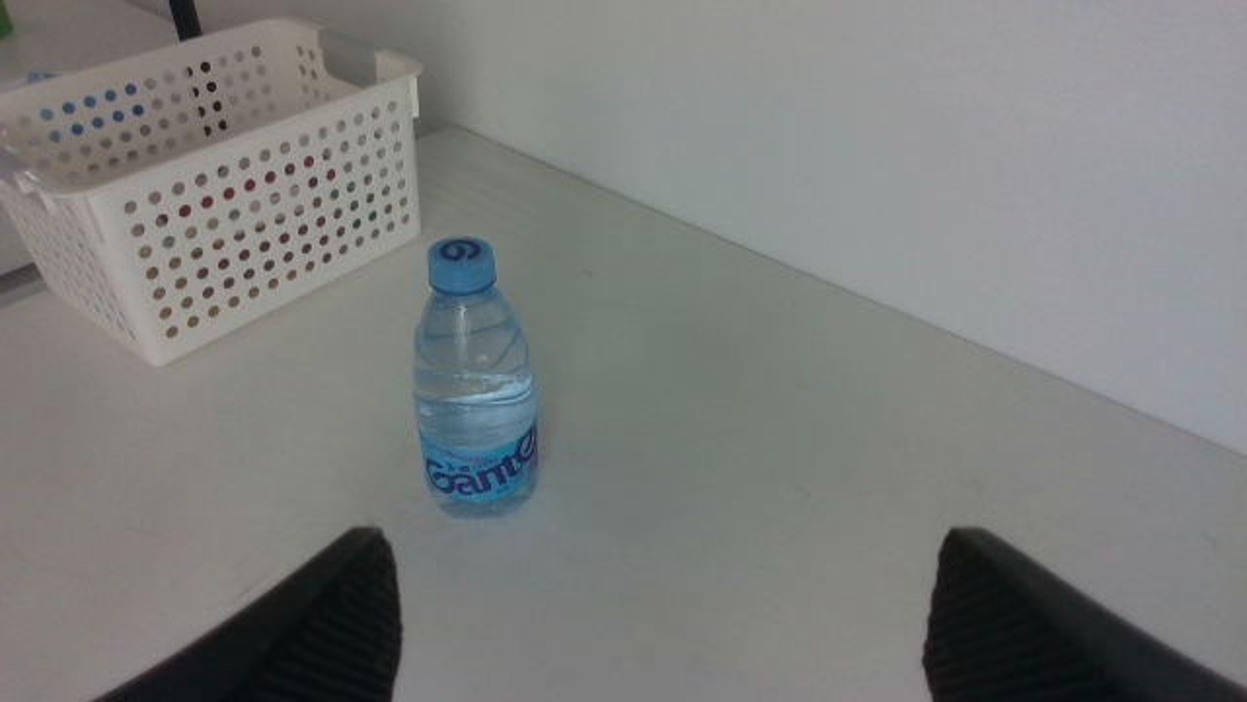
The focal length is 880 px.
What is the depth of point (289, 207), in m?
0.622
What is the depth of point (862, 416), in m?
0.590
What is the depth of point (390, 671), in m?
0.115
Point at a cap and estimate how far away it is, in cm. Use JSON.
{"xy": [460, 256], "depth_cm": 41.7}
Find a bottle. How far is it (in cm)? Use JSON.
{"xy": [474, 371], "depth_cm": 43.2}
